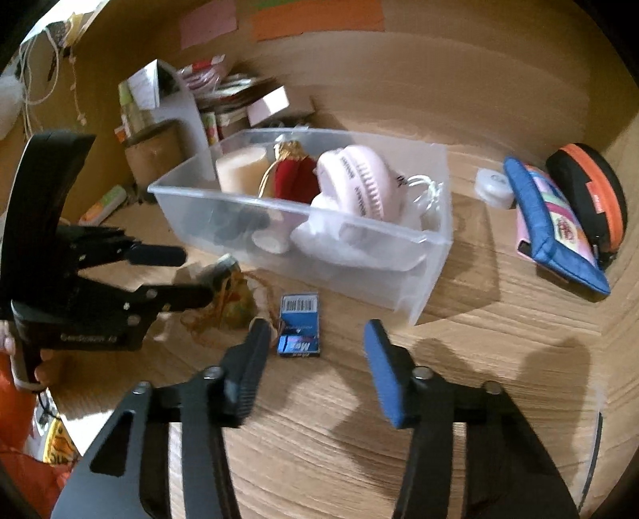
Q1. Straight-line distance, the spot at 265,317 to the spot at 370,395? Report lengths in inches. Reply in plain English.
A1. A straight line from the spot at 265,317 to the spot at 370,395 would be 3.6 inches long.

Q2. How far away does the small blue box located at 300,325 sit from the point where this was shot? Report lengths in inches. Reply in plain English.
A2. The distance from the camera to the small blue box located at 300,325 is 6.3 inches.

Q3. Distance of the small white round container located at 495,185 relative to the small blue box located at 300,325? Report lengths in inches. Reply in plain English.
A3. The straight-line distance between the small blue box located at 300,325 and the small white round container located at 495,185 is 11.7 inches.

